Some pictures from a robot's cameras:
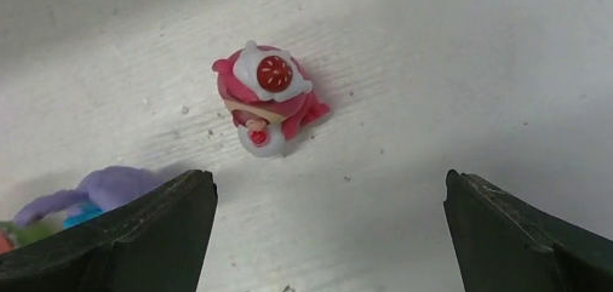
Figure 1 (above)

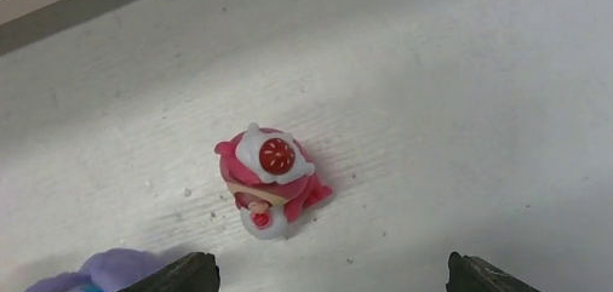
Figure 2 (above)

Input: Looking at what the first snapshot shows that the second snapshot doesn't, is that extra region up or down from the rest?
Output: down
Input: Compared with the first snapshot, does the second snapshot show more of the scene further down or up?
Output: up
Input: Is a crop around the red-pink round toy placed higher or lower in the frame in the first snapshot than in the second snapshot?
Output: higher
